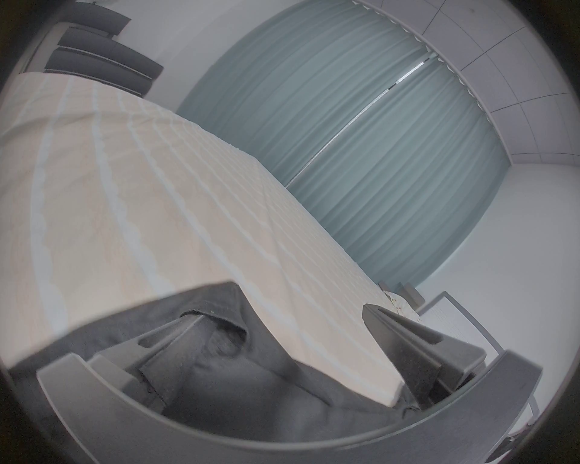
### Camera distance of the spot at pixel (332, 302)?
roughly 11.4 inches

### Check whether the spot at pixel (197, 100) lies at a greater depth than the spot at pixel (314, 272). Yes or no?
yes

### is the spot at pixel (403, 117) behind the spot at pixel (280, 256) depth-wise
Yes or no?
yes

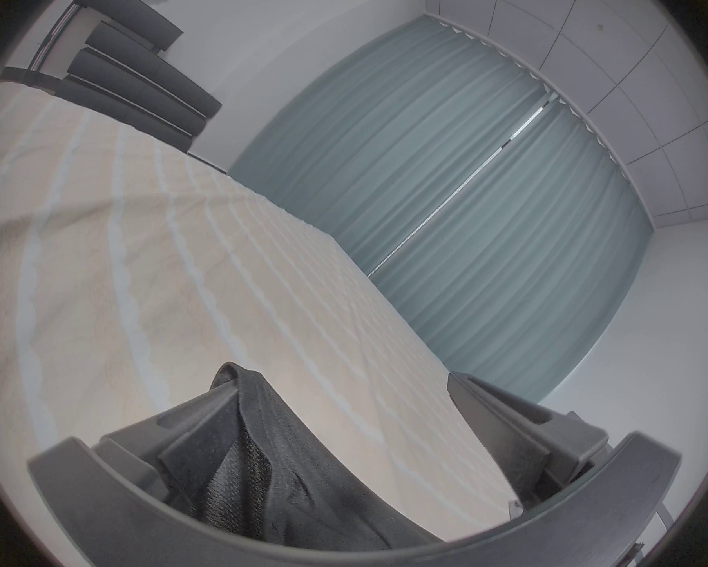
### Camera distance of the spot at pixel (408, 210)?
roughly 51.4 inches

### Check whether the spot at pixel (326, 428) lies at a greater depth than the spot at pixel (423, 428). Yes or no?
no

### is the spot at pixel (318, 135) behind the spot at pixel (220, 311) depth-wise
Yes or no?
yes

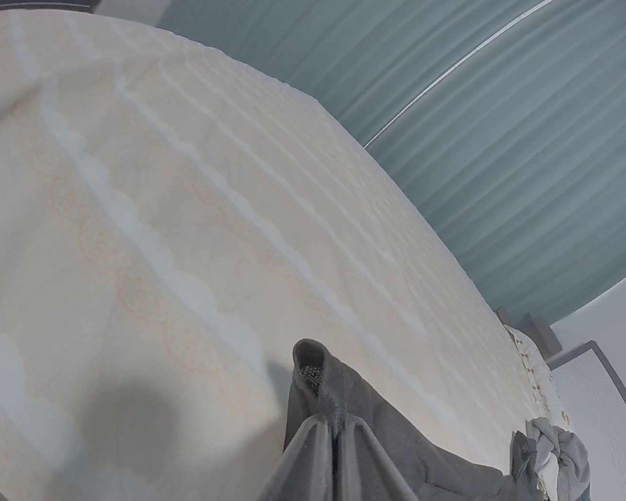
### Camera distance of the spot at pixel (369, 78)?
roughly 44.2 inches

### Check whether the spot at pixel (147, 435) lies at a greater depth than the spot at pixel (280, 246). Yes or no?
no

### is the spot at pixel (507, 152) behind the spot at pixel (345, 338) depth-wise
Yes or no?
yes

